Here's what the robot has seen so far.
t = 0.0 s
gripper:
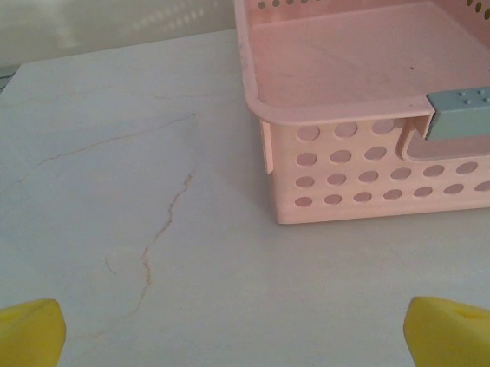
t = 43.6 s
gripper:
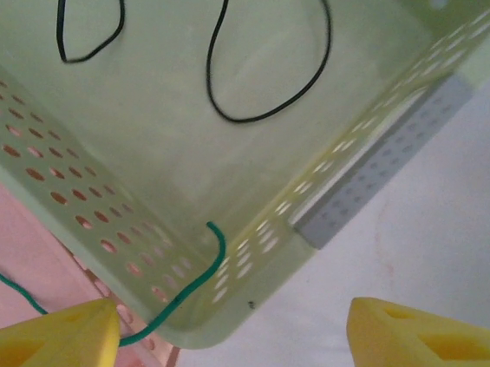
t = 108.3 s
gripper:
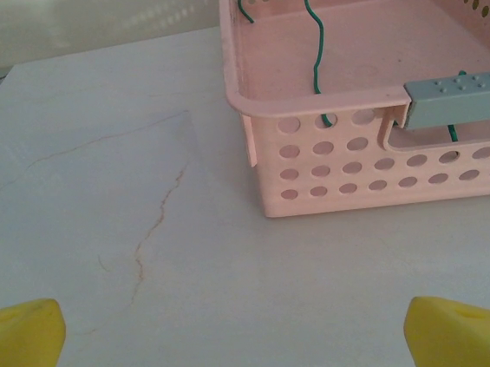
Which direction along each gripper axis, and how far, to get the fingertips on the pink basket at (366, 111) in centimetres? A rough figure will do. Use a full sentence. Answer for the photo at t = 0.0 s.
The hand-frame displacement from the fingertips to the pink basket at (366, 111) is 5cm right, 4cm up and 5cm forward.
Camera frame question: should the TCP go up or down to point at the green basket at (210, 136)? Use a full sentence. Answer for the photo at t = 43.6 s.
In the wrist camera frame, the gripper points at the green basket at (210, 136) by going up.
